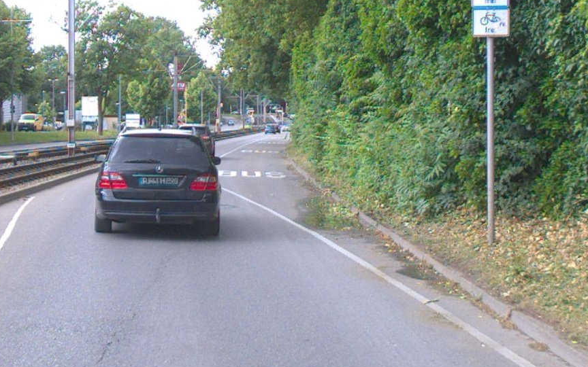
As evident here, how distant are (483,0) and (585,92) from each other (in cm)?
155

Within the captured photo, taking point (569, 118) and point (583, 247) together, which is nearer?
point (583, 247)

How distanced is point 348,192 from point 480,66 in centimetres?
900

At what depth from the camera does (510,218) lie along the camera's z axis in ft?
46.8

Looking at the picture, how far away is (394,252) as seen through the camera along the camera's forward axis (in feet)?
45.6

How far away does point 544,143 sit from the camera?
14.0m

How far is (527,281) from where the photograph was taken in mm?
9998

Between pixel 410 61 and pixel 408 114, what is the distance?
1.36m

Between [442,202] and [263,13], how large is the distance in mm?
18671

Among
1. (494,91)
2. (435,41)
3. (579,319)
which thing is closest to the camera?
(579,319)

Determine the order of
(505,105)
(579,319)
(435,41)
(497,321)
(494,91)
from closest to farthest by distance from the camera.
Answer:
(579,319) → (497,321) → (505,105) → (494,91) → (435,41)

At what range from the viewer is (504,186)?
13993mm

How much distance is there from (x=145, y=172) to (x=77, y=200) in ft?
25.5

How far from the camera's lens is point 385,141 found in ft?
62.7

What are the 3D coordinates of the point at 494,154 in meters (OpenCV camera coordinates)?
(2.57, -0.36, 14.34)

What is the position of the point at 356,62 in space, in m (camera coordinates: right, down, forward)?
(1.45, -2.70, 25.64)

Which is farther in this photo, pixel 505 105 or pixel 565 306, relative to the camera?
pixel 505 105

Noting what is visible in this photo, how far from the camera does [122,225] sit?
15.3 metres

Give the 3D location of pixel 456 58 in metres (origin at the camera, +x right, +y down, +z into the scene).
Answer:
(2.07, -1.52, 14.10)

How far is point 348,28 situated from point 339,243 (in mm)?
12160

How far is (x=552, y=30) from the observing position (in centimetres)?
1245

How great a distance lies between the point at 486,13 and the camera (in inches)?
504
